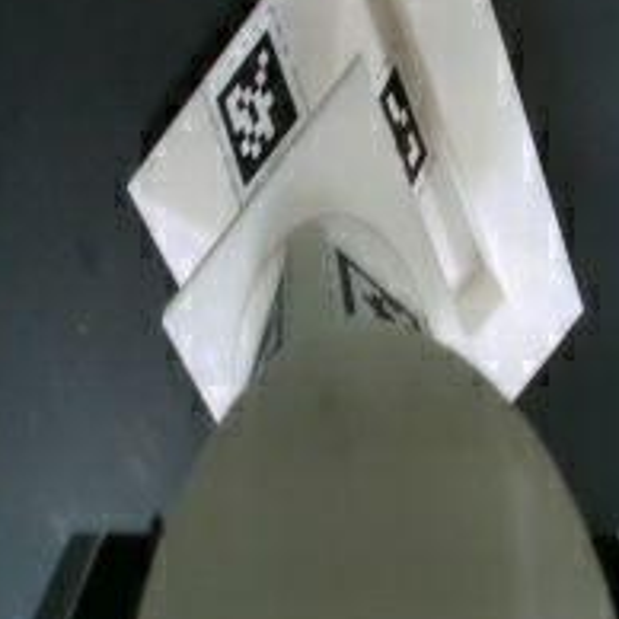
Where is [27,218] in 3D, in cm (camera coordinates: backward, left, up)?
(-17.2, 9.4, 1.7)

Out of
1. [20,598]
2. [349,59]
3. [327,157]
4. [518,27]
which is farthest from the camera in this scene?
[20,598]

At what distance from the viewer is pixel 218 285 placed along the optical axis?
0.116 metres

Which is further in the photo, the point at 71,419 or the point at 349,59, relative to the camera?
the point at 71,419

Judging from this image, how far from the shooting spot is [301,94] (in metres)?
0.150

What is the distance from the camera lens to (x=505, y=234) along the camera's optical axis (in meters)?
0.157

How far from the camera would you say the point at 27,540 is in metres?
0.195

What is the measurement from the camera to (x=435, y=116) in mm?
150

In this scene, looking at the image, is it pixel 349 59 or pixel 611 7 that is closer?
pixel 349 59

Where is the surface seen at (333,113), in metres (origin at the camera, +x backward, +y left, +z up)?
(-0.111, -0.005, 0.024)

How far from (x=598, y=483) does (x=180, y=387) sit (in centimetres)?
17.4

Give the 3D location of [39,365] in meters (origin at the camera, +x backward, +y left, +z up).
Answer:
(-0.182, 0.095, -0.011)

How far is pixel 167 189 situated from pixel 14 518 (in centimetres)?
9.9

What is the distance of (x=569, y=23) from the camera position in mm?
174

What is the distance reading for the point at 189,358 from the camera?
0.391ft

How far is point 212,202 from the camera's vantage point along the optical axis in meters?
0.156

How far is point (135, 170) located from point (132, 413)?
0.051 meters

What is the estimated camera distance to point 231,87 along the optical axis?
15.5cm

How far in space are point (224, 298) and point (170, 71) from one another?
0.070 meters

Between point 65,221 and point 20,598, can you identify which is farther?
point 20,598

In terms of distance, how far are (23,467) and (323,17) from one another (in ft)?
0.466

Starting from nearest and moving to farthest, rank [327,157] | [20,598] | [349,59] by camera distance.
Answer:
[327,157], [349,59], [20,598]
